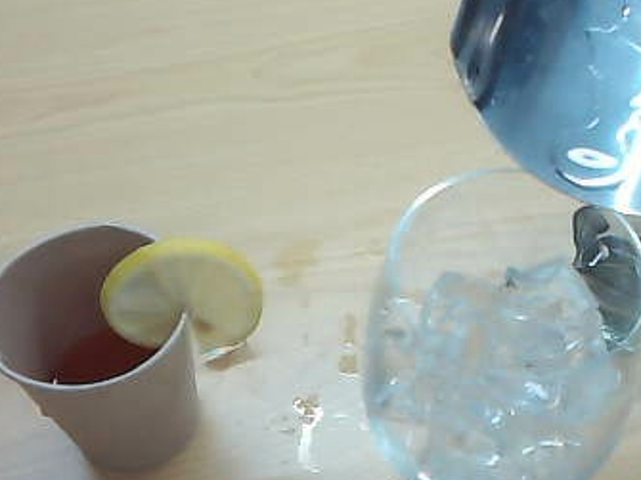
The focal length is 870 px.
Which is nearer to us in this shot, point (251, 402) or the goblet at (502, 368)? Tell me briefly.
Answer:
It's the goblet at (502, 368).
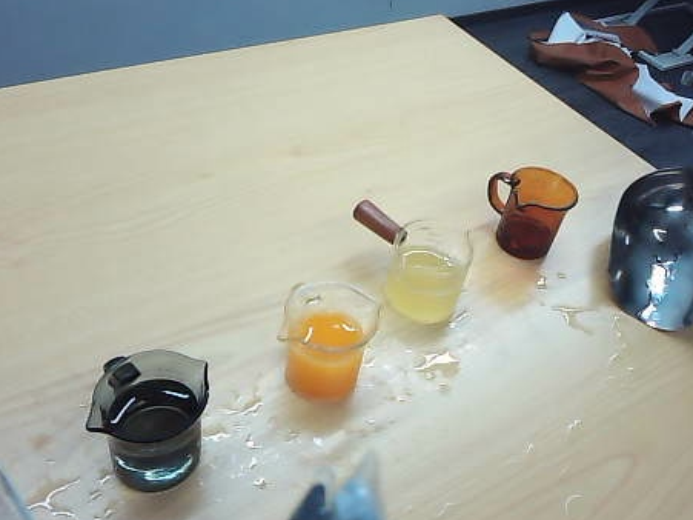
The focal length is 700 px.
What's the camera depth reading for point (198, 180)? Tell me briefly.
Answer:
About 619 millimetres.
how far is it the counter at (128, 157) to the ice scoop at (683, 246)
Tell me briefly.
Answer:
approx 482 millimetres
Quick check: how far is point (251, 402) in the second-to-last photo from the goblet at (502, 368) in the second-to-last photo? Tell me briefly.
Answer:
Roughly 207 millimetres.
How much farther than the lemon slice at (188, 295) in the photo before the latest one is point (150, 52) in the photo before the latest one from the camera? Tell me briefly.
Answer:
Roughly 241 millimetres farther from the camera.
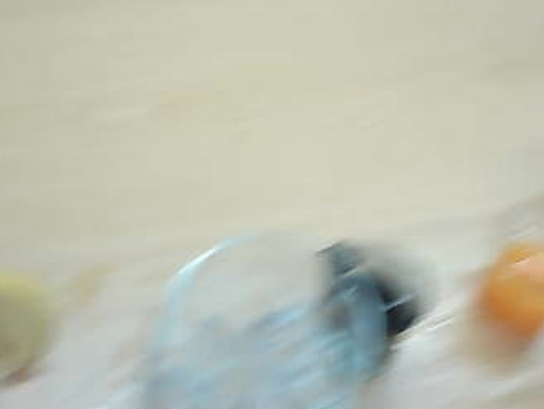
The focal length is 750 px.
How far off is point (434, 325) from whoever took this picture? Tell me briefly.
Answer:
483 millimetres, roughly.
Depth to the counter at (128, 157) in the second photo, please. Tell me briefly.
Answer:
Somewhere near 630 millimetres.
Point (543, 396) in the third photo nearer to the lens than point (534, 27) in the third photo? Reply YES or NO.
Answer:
YES
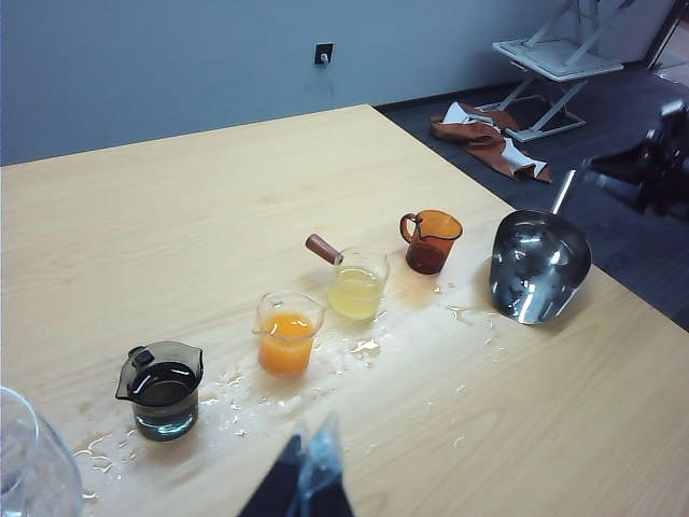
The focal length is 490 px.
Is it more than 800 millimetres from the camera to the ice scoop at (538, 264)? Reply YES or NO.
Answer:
NO
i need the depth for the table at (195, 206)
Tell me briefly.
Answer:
627 millimetres from the camera.
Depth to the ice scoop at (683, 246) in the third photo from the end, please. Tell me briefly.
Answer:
Roughly 561 millimetres from the viewpoint.
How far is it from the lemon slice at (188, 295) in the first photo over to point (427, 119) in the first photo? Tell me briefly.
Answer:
Around 243 millimetres, point to point.
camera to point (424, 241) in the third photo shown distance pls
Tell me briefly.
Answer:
The camera is 527 millimetres from point (424, 241) in the third photo shown.
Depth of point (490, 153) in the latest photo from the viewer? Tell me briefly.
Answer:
Looks like 2656 millimetres.
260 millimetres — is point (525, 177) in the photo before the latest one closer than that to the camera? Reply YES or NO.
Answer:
NO
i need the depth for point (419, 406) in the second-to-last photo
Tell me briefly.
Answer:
About 444 millimetres.
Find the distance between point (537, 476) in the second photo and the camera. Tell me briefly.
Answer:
Depth: 450 millimetres.
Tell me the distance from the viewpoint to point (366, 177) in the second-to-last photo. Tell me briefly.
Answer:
It's about 563 millimetres away.
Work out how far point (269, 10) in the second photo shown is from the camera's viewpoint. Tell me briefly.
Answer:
I'd say 2185 millimetres.
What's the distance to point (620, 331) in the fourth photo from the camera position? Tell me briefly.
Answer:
I'd say 601 millimetres.
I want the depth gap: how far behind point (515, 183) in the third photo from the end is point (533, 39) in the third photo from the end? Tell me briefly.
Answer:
2136 millimetres, approximately.
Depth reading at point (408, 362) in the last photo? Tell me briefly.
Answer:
Close to 505 millimetres.
